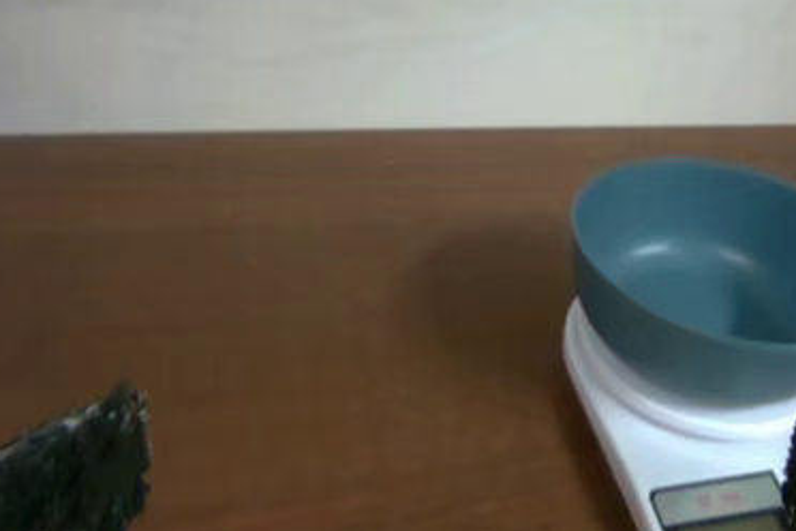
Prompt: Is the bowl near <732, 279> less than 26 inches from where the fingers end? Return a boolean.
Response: true

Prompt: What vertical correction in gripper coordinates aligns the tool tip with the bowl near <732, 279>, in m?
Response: 0.167 meters down

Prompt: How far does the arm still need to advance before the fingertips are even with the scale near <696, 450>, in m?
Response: 0.185 meters

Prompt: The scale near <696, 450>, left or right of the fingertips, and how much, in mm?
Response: 108 millimeters to the right

